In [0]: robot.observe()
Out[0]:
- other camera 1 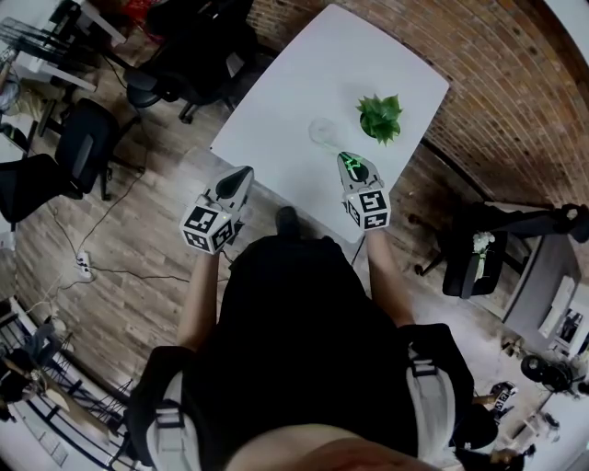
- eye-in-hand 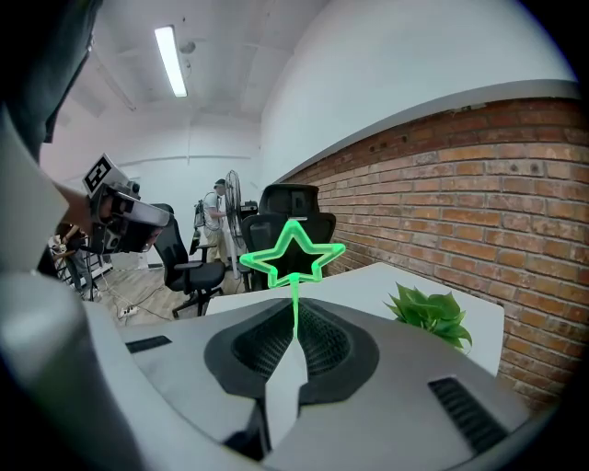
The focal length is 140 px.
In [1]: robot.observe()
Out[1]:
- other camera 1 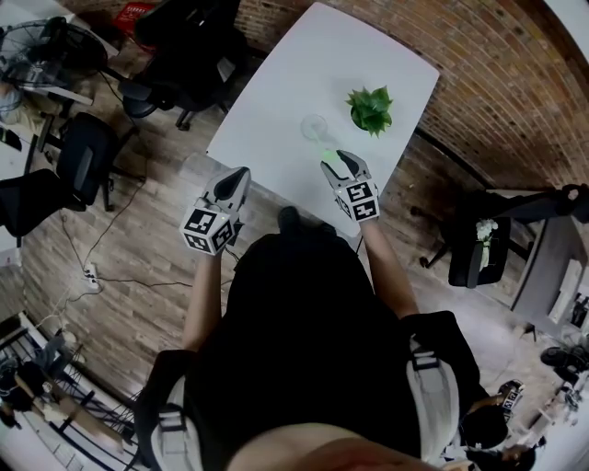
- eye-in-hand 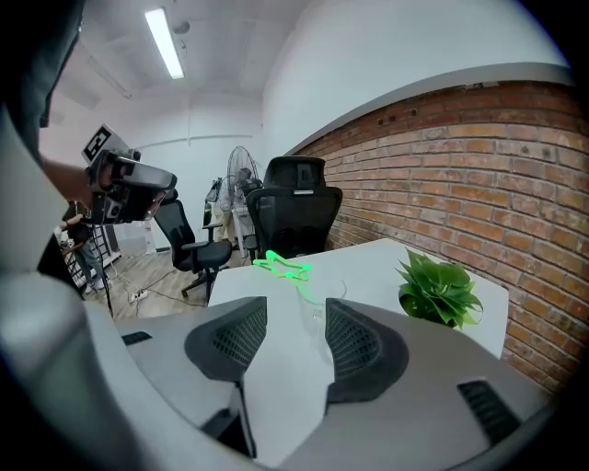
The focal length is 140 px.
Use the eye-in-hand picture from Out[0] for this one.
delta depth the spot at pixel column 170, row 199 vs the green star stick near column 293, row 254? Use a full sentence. Along the viewing axis, the spot at pixel column 170, row 199 lies beyond the green star stick near column 293, row 254 by 1386 millimetres.
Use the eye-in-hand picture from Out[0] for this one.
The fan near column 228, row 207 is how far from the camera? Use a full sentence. Seen from the camera, the fan near column 228, row 207 lies at a depth of 1183 millimetres.
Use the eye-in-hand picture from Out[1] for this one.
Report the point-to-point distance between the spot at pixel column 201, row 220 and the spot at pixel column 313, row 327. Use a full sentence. The direct distance between the spot at pixel column 201, row 220 and the spot at pixel column 313, row 327 works out to 3045 millimetres.
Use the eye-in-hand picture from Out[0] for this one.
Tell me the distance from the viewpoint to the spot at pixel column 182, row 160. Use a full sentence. The camera sees the spot at pixel column 182, row 160 at a depth of 2160 millimetres.
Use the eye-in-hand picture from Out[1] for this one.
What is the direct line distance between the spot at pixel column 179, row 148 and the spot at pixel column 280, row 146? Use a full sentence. Between the spot at pixel column 179, row 148 and the spot at pixel column 280, row 146, the distance is 2173 millimetres.
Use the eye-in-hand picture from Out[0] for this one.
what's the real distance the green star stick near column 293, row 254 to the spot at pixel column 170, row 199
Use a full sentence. The distance from the green star stick near column 293, row 254 to the spot at pixel column 170, row 199 is 2927 millimetres.
